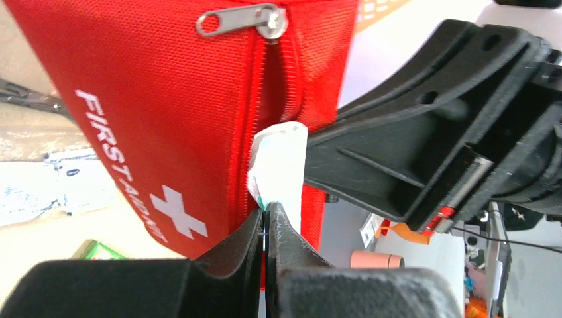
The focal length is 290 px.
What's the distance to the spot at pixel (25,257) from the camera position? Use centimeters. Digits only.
24.7
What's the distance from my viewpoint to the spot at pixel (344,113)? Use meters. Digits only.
0.142
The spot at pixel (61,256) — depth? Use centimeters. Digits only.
26.8
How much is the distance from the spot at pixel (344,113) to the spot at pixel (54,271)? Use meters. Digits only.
0.129
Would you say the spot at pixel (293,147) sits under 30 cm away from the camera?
Yep
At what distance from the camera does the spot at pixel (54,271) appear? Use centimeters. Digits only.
3.3
